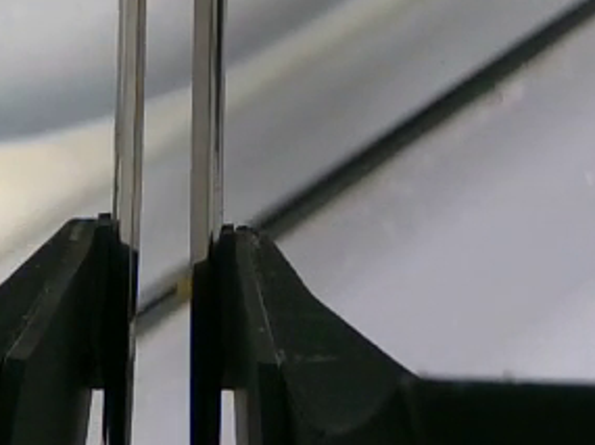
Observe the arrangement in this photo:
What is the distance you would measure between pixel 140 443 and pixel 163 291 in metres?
0.069

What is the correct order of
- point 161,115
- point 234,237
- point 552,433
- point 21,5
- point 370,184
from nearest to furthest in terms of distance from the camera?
point 552,433, point 234,237, point 21,5, point 161,115, point 370,184

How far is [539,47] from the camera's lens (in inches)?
14.26

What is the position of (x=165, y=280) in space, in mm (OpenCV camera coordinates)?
(-55, 24, 340)

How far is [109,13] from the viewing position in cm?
29.3

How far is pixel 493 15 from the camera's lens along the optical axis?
1.153ft

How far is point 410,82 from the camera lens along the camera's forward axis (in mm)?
348

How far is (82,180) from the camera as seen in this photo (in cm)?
31.1

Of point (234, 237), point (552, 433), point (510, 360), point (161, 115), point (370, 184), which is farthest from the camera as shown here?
point (510, 360)

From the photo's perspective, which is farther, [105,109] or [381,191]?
[381,191]

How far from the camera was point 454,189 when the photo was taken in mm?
368

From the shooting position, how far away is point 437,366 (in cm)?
39.3

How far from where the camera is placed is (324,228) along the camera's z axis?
1.162ft

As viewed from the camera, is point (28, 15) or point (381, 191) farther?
point (381, 191)

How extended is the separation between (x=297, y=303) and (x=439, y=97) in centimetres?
26.3

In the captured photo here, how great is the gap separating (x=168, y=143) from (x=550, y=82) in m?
0.170

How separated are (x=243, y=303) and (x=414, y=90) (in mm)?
258

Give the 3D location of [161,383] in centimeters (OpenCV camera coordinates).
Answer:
(-5.8, 6.8, 35.1)

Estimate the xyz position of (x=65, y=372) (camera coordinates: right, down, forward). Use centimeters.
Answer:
(-3.0, 2.0, 10.7)

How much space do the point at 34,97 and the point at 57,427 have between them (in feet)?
0.666

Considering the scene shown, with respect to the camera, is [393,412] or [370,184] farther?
[370,184]

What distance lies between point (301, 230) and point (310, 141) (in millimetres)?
38

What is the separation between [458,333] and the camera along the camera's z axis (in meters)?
0.391
